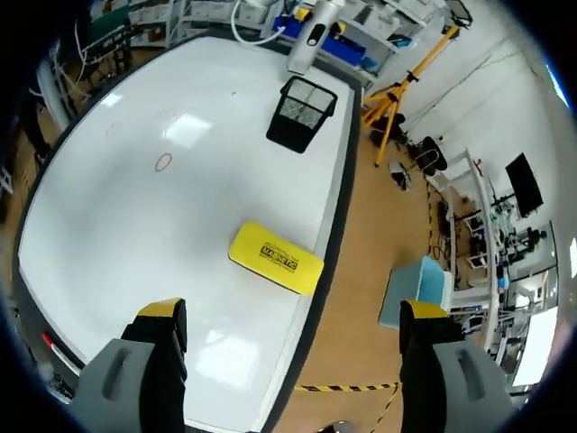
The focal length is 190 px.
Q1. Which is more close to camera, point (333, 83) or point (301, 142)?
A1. Point (301, 142) is nearer the lens.

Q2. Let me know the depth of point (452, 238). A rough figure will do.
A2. Point (452, 238) sits about 159 cm away.

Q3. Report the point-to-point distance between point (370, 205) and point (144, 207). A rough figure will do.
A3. About 147 cm apart.

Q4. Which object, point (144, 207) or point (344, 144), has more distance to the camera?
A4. Point (344, 144) is the farther one.

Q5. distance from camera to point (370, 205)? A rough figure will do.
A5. That's 142 cm.

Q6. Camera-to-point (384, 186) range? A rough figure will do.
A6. Close to 157 cm.

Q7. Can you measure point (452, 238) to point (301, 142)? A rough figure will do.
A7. approx 223 cm

